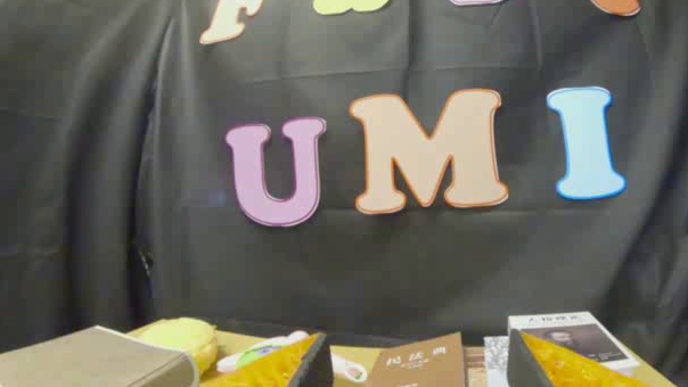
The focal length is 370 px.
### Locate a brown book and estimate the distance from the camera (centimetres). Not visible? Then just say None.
(409, 385), 48.0 centimeters

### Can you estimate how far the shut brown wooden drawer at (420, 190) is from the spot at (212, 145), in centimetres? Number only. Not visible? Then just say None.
None

